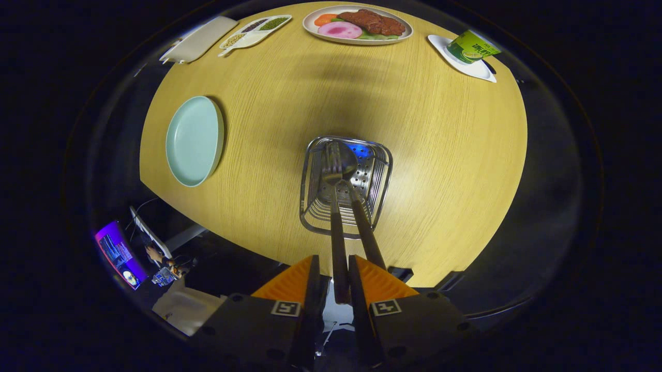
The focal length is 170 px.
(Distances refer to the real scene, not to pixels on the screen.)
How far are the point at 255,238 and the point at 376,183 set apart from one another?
25.8cm

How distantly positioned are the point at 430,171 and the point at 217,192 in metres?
0.38

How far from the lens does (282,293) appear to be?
78 millimetres

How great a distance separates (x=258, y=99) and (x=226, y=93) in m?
0.09

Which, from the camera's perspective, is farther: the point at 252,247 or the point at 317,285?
the point at 252,247

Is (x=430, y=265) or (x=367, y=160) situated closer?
(x=367, y=160)

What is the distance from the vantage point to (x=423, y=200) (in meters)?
0.24

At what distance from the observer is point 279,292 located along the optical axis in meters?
0.08

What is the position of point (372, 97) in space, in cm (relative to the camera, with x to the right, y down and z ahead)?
(5.3, -15.6, 20.1)

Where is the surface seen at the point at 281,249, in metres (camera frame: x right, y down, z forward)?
(-0.104, 0.127, 0.301)

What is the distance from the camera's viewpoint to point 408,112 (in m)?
0.20

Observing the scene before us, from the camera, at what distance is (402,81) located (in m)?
0.19

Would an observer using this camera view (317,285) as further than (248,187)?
No

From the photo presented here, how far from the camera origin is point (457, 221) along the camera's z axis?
9.43 inches

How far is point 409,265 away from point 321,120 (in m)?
0.33

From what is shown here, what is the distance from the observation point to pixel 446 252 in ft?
0.86

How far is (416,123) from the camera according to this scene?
205mm
